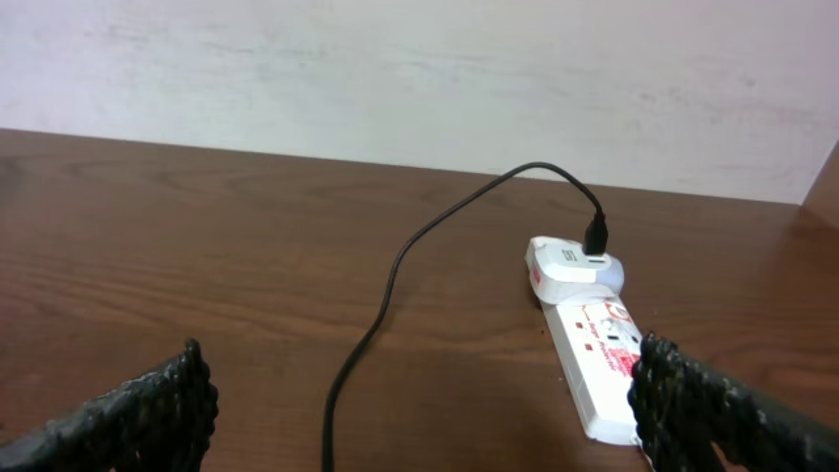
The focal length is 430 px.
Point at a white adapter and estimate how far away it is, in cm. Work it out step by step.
Pixel: (574, 279)
Edge pixels: (567, 242), (621, 443)
Size in pixels = sqrt((621 - 567)^2 + (443 - 242)^2) = 208 px
Real size: about 15.3 cm
Distance = focal length * real size / size in pixels = 430 * 15.3 / 208 = 31.6 cm
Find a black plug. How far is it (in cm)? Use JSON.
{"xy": [595, 231], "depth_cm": 33.9}
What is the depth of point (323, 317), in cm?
34.0
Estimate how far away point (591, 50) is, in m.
0.530
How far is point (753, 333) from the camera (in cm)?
36.9
